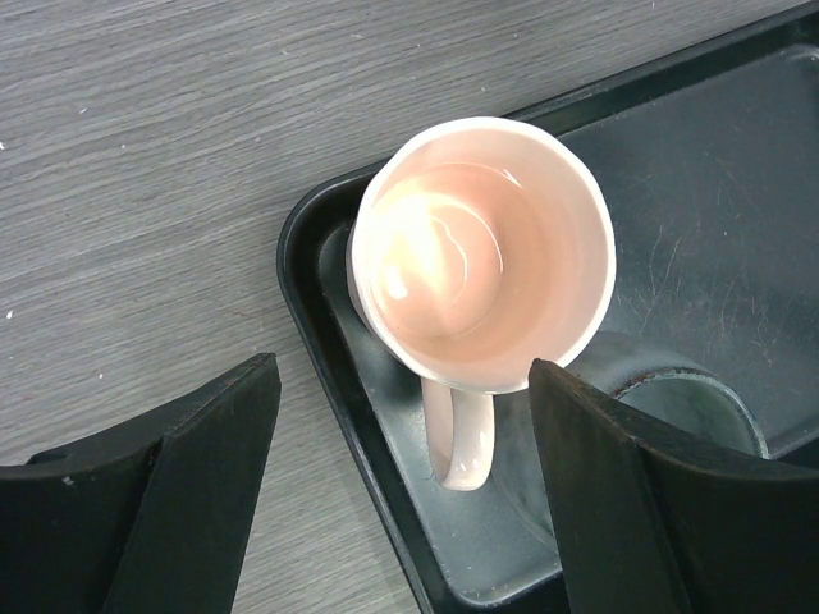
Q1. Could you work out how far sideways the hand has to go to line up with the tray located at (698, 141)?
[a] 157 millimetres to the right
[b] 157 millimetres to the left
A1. a

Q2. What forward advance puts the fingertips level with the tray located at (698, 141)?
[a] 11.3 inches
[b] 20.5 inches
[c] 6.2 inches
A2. c

